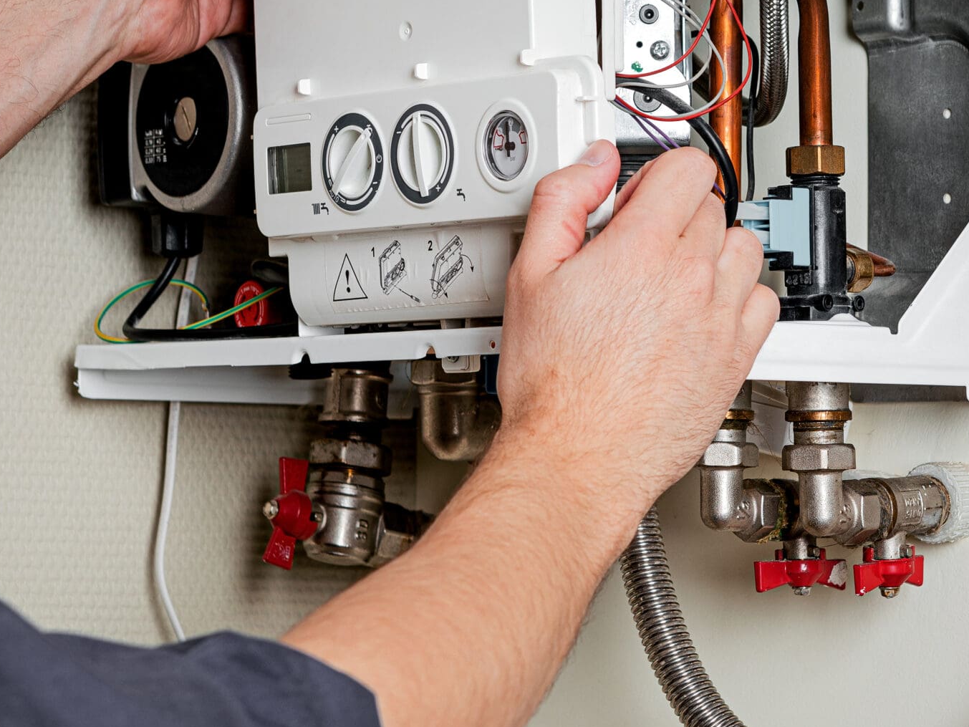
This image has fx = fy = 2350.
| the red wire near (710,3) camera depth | 102 centimeters |
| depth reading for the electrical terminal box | 94 centimeters |
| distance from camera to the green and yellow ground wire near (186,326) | 114 centimeters |
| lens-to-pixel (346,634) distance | 73 centimeters |
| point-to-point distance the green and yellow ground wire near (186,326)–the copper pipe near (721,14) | 31 centimeters |
